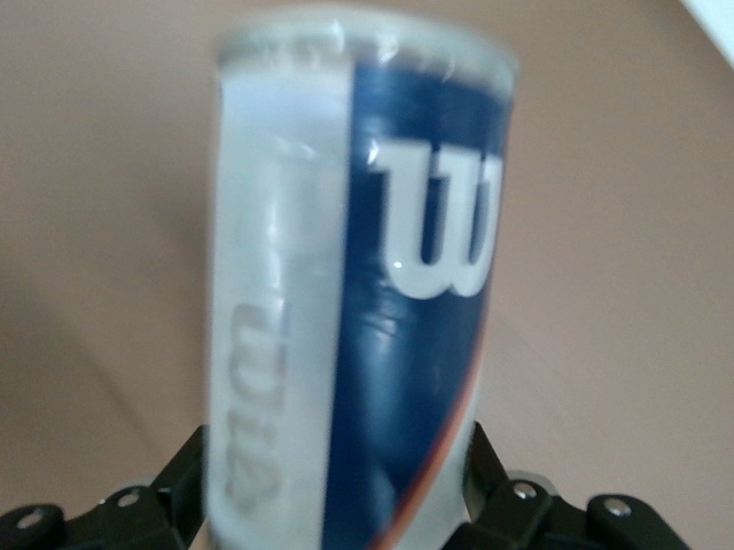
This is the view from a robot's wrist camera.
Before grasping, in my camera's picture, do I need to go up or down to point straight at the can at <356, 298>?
Up.
